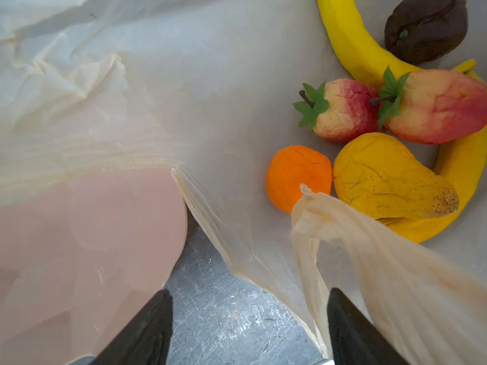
Prompt: Camera stays still; the dark brown fruit @ x=427, y=21 moves. Right or left to be horizontally centred?
Response: left

Prompt: Relative to the gripper, is the yellow pear-shaped fruit @ x=387, y=178 positioned on the left or the right in this image?
Response: right

Prompt: Which way in the image, up or down, should the robot move the yellow pear-shaped fruit @ x=387, y=178 to put it at the dark brown fruit @ x=427, y=21?
Response: up

